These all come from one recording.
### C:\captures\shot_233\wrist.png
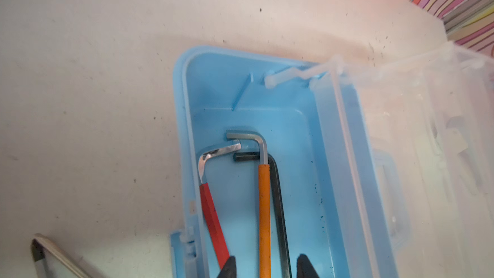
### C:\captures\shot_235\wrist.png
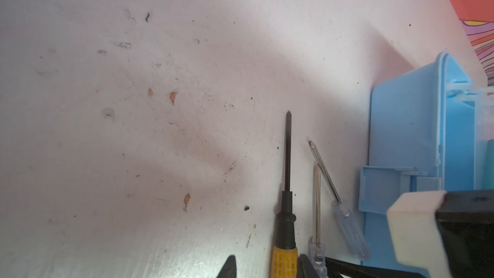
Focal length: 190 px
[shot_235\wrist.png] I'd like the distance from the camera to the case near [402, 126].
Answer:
20.0 centimetres
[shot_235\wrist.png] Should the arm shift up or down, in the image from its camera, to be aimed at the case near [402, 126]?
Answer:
up
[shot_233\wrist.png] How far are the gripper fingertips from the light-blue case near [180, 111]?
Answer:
9.3 centimetres
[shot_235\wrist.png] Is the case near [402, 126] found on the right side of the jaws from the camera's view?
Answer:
yes
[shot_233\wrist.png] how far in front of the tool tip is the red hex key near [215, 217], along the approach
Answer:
6.5 centimetres
